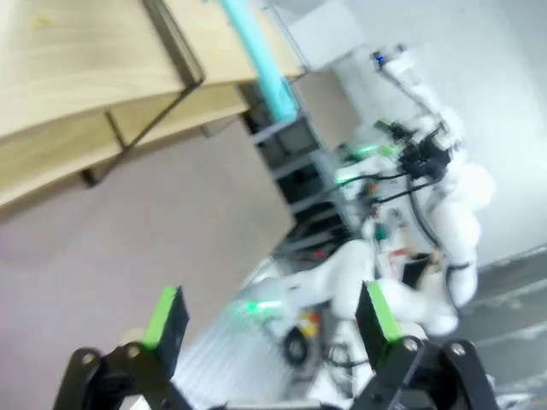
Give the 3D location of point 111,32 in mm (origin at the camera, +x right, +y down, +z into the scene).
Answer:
(-189, -207, 285)

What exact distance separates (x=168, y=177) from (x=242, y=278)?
33.3 centimetres

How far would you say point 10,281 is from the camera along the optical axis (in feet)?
1.224

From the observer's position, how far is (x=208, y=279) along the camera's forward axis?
737 mm

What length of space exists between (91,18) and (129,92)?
0.115 metres

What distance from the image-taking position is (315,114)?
1.850 m

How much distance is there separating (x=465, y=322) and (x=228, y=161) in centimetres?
323.1

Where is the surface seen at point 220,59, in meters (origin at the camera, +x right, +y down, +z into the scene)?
(-0.083, -0.236, 0.444)

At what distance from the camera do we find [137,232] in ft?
2.027

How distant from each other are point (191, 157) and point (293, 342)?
2.527ft

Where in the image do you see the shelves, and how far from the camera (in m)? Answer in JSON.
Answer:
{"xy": [78, 77], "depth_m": 0.240}

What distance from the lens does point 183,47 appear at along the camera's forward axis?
35.1 cm

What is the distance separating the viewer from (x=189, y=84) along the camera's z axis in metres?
0.360

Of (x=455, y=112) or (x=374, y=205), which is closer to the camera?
(x=374, y=205)

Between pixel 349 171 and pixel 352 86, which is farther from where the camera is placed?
pixel 352 86

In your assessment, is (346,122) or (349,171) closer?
(349,171)

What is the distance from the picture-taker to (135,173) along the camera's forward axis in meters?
0.655

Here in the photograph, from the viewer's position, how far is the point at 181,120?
59.0cm
